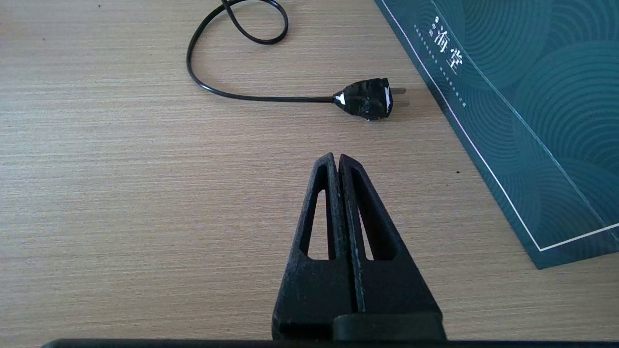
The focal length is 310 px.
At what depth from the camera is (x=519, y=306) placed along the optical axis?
0.19m

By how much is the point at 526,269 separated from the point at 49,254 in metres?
0.31

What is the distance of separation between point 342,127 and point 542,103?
126mm

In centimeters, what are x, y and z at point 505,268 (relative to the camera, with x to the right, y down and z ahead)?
(12.6, 6.1, 20.1)

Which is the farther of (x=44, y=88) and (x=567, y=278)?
(x=44, y=88)

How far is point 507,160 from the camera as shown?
0.20m

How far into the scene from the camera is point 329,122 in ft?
0.80

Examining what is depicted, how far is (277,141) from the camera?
235 millimetres

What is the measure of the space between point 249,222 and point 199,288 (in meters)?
0.05

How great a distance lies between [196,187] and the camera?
218 millimetres

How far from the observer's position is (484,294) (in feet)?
0.64

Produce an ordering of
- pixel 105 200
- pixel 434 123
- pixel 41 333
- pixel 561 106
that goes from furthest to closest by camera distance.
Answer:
1. pixel 434 123
2. pixel 105 200
3. pixel 41 333
4. pixel 561 106

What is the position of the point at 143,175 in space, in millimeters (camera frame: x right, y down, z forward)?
(-119, 0, 221)

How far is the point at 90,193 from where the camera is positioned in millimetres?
215

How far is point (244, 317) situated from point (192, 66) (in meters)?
0.20

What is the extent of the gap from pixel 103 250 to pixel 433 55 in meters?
0.27

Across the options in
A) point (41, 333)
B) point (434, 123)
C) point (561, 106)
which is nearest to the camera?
point (561, 106)

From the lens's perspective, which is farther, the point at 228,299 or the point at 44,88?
the point at 44,88

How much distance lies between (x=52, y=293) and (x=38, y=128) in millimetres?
128

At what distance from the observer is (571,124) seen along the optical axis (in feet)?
0.51

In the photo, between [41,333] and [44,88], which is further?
[44,88]

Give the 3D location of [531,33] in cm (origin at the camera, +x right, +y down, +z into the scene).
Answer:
(11.4, -7.4, 16.0)

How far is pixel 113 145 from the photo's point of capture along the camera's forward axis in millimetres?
231
